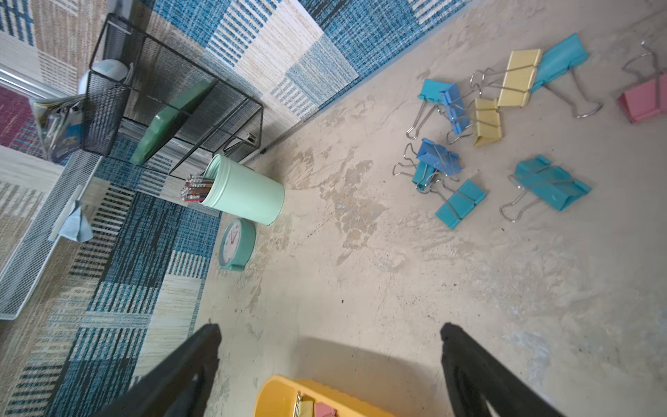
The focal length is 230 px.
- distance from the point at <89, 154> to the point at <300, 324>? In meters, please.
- 0.677 meters
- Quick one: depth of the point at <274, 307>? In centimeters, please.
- 46.3 centimeters
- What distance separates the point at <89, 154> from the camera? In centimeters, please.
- 60.0 centimeters
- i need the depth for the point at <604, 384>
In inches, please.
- 6.7 inches
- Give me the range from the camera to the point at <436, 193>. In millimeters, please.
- 304 millimeters
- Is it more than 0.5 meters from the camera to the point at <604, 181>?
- No
